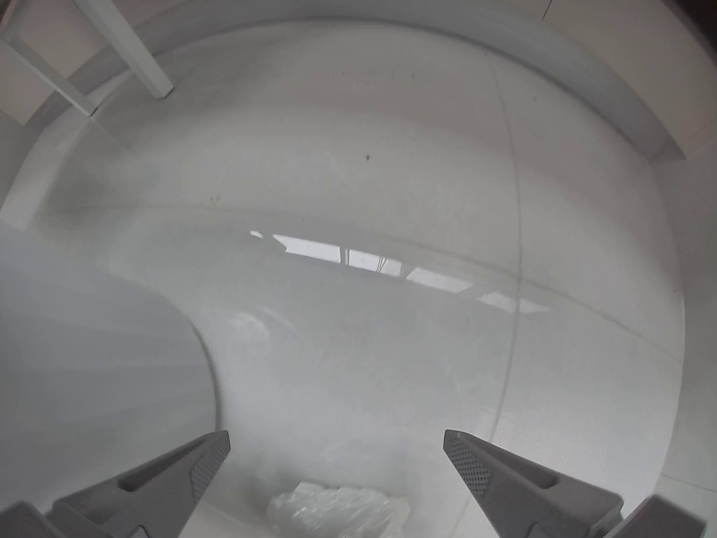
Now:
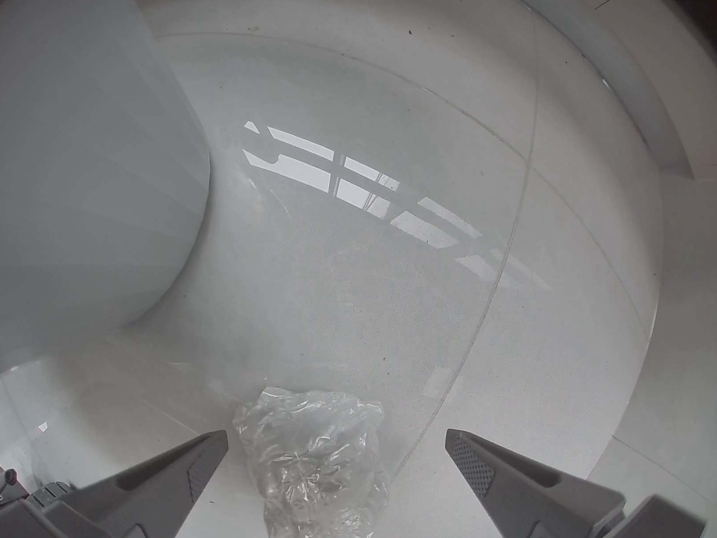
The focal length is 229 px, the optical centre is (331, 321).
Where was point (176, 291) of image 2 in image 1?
hidden
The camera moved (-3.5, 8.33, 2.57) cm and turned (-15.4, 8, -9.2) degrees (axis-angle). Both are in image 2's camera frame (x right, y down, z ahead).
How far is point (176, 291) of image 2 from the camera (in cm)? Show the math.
Same point in image 1: hidden, so can't triangulate
Depth ~ 13.6 cm
